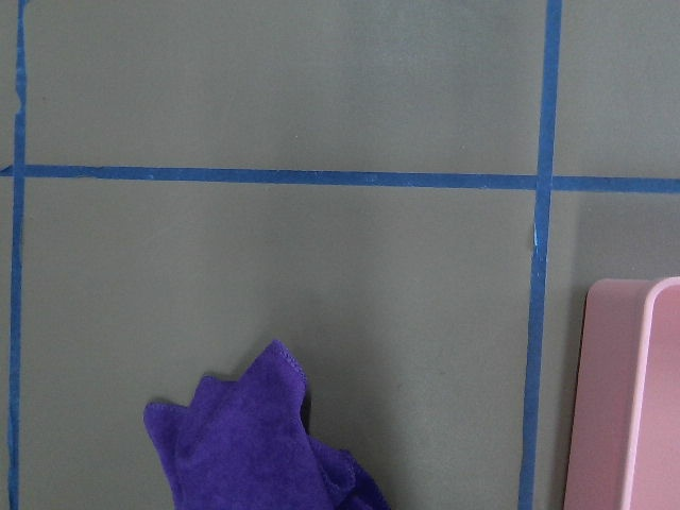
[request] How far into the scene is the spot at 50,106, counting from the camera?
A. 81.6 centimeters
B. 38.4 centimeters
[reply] B
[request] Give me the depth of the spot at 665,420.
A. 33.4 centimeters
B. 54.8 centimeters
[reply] A
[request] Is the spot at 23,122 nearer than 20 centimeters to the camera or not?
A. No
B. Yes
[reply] A
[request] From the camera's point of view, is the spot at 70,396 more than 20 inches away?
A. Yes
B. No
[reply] B
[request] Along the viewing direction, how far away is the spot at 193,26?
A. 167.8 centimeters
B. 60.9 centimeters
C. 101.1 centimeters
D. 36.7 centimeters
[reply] D
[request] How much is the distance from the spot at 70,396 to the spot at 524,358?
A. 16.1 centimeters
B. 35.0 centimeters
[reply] B
